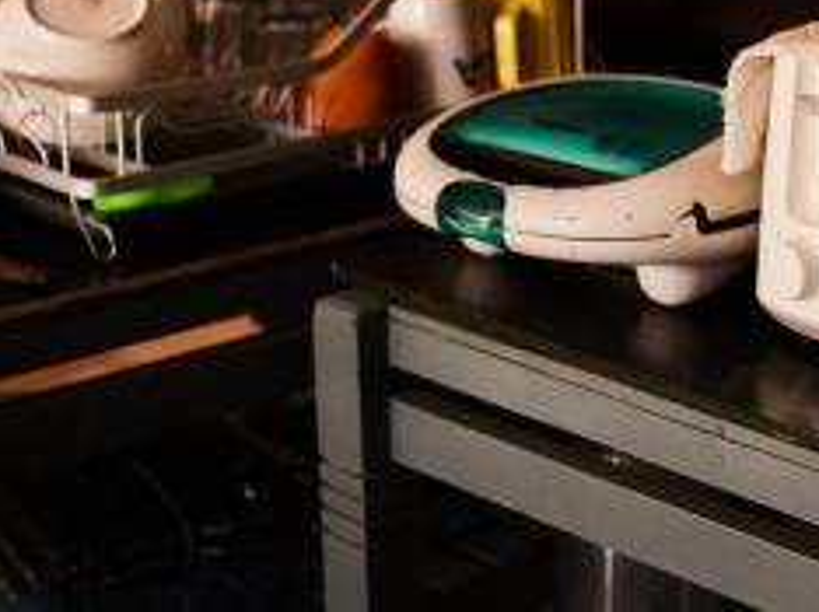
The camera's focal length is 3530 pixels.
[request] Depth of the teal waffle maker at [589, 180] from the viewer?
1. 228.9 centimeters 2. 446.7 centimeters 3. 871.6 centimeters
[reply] 1
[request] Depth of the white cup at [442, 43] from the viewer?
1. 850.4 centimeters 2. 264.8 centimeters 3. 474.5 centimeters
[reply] 2
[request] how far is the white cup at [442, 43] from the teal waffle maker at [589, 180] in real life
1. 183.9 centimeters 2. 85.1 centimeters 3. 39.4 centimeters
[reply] 3
